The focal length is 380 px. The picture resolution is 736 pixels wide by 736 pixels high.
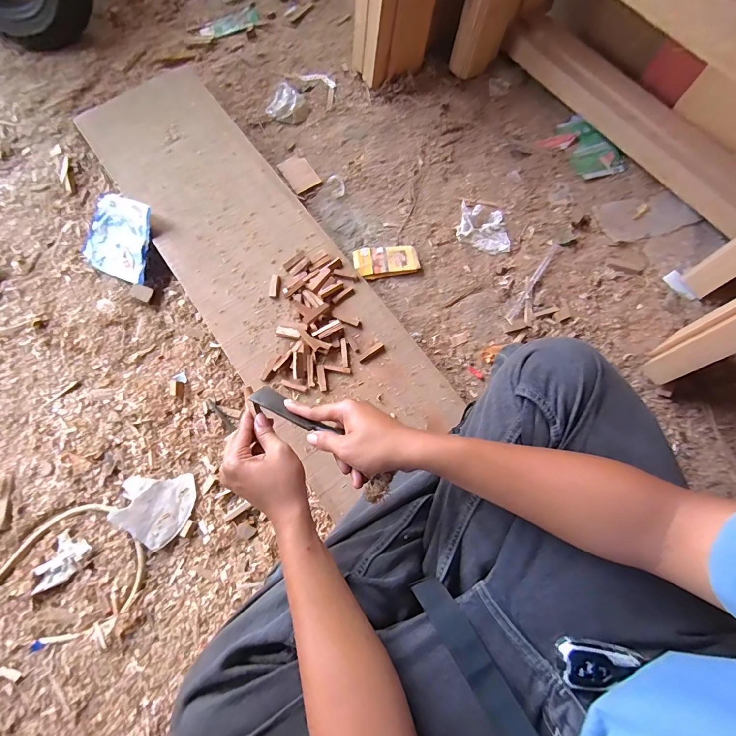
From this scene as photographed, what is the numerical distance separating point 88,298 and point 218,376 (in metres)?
0.35

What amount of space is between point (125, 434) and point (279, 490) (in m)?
0.44

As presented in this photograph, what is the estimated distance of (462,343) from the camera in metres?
0.69

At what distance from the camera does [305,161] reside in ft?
2.74

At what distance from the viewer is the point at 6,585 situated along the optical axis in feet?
1.99

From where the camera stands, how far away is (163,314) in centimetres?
75.3

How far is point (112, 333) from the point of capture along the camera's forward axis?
749 millimetres

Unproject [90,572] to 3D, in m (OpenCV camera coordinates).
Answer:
(-0.446, 0.329, 0.611)

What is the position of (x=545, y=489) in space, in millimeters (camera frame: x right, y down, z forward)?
(162, 111, 347)

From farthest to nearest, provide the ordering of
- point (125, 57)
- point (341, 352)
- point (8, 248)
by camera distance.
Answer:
point (125, 57) > point (8, 248) > point (341, 352)

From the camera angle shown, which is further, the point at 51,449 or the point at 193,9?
the point at 193,9

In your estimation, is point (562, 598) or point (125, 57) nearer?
point (562, 598)

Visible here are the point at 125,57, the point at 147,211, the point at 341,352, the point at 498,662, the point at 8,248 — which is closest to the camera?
the point at 498,662

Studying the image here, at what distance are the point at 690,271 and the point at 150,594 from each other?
109.9 centimetres

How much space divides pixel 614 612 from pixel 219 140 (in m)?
0.99

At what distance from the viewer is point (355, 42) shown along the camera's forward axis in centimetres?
82.4

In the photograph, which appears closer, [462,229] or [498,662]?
[498,662]

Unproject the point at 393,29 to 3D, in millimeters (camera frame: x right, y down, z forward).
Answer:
(52, -679, 763)

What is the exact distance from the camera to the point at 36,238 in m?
0.82

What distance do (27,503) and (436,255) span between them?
850mm

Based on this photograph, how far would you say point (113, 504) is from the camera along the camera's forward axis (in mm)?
635

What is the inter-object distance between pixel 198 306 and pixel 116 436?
271mm

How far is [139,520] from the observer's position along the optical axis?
61.7 cm
